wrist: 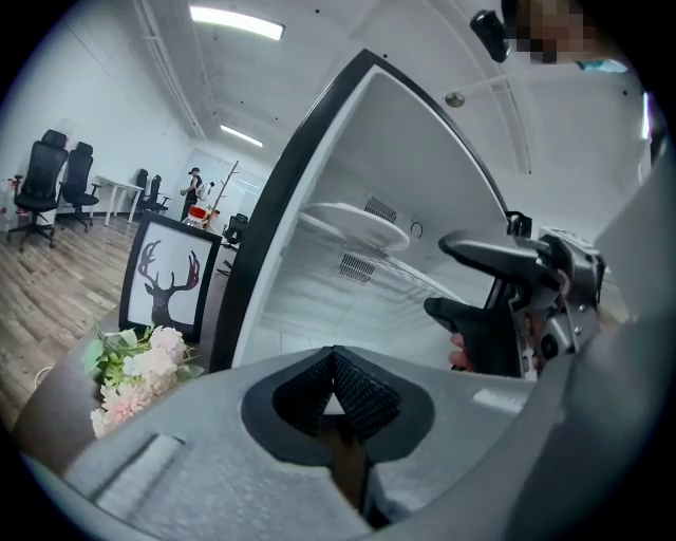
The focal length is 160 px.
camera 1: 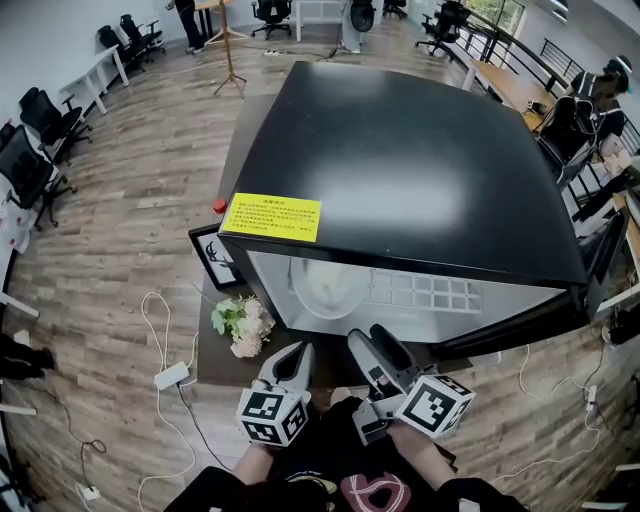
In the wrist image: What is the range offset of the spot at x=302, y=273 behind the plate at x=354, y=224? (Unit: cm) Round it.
Something like 19 cm.
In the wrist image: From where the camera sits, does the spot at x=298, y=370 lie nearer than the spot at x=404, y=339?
Yes.
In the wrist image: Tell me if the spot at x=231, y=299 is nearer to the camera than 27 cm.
Yes.
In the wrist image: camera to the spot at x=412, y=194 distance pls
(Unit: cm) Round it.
33 cm or so.
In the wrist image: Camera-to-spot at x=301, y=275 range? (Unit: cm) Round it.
About 33 cm from the camera.
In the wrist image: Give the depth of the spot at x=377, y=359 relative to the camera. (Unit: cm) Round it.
I'd say 9 cm.
